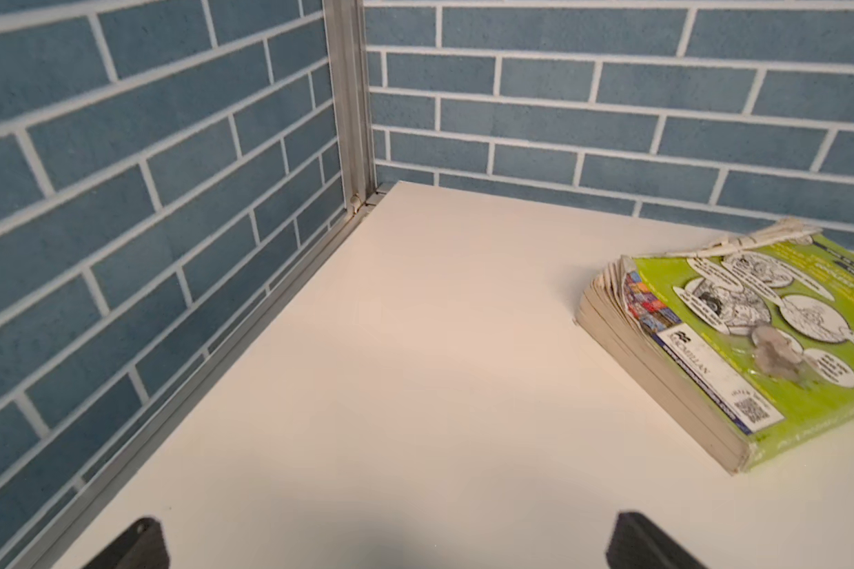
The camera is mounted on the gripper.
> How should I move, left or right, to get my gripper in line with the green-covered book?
right
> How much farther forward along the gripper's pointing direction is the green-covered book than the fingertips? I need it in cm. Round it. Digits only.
16
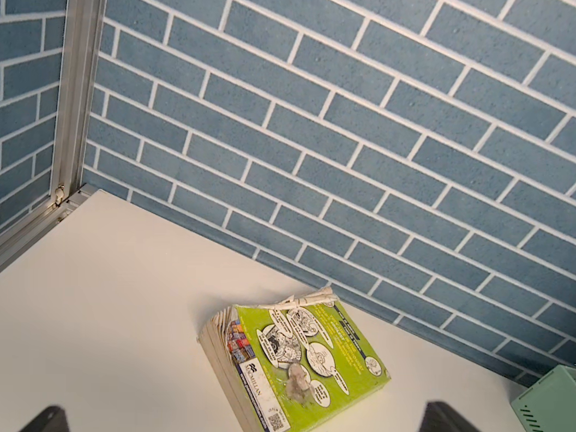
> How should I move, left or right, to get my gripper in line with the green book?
right
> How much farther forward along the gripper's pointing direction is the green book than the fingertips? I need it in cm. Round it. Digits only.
21
